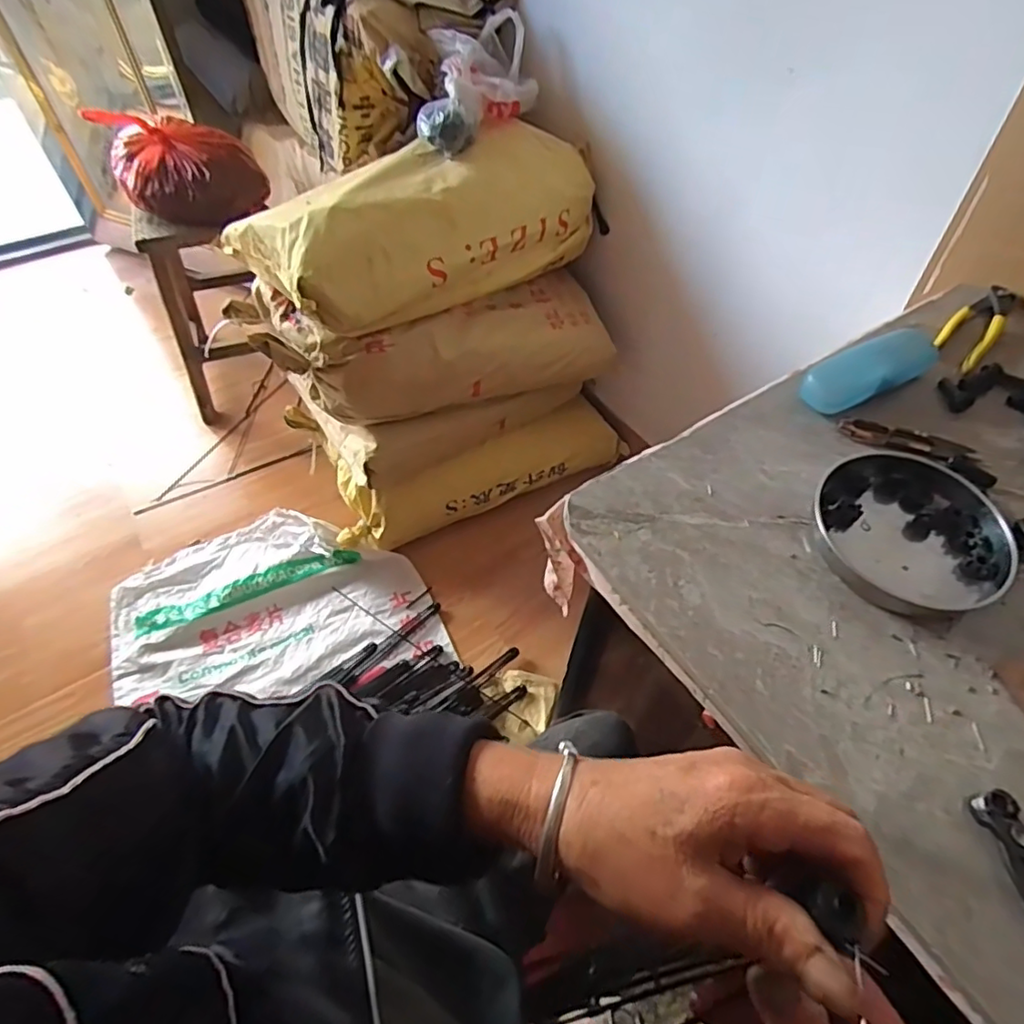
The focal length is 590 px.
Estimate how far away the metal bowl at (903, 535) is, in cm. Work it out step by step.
Opposite edges: (817, 535), (1014, 535)
True size parallel to the image plane ≈ 15.3 cm
Size in the image = 1014 - 817 = 197 px
Distance from the camera = focal length * true size / size in the image = 590 * 15.3 / 197 = 45.8 cm
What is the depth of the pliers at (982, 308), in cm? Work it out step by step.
Opposite edges: (1023, 296), (960, 374)
True size parallel to the image plane ≈ 10.5 cm
Size in the image = sqrt((1023 - 960)^2 + (374 - 296)^2) = 100 px
Distance from the camera = focal length * true size / size in the image = 590 * 10.5 / 100 = 62.0 cm
